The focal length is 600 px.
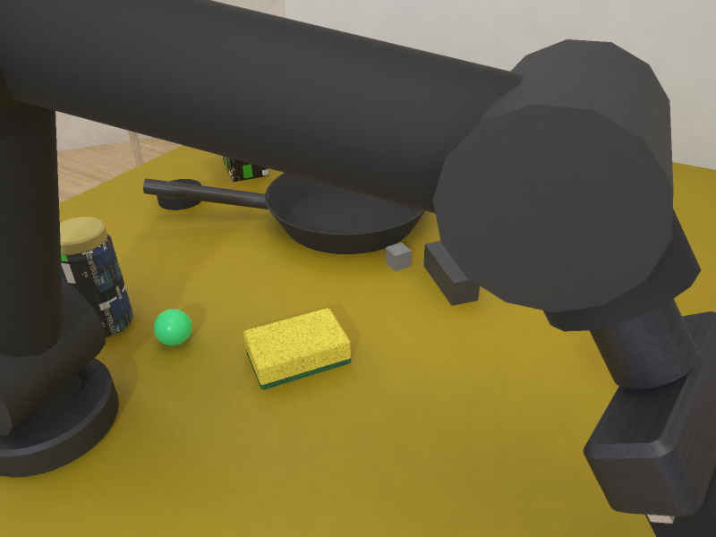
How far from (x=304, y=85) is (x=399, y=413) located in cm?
37.8

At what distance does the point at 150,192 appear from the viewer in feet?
2.727

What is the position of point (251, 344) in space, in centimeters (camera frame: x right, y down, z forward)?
(-10.8, 7.7, 60.8)

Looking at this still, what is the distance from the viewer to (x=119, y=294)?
65.3 centimetres

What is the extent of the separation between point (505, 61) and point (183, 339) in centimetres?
78.5

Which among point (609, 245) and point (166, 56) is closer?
point (609, 245)

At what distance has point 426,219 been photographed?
87.4cm

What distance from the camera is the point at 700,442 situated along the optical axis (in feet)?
0.878

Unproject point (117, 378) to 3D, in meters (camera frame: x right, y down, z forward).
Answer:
(-0.248, 0.113, 0.615)

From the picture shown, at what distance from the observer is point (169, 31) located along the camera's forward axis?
0.906 ft

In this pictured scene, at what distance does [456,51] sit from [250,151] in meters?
0.939

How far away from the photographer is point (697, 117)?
970 mm

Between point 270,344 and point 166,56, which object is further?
point 270,344

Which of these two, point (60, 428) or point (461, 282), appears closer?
point (60, 428)

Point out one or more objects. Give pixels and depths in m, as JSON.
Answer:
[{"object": "ball", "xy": [173, 327], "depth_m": 0.630}, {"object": "jar", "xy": [95, 271], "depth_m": 0.617}, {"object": "block", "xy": [398, 257], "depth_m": 0.755}]

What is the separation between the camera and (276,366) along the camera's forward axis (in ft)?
1.922

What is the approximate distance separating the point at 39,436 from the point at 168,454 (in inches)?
4.24

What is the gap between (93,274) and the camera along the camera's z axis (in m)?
0.617
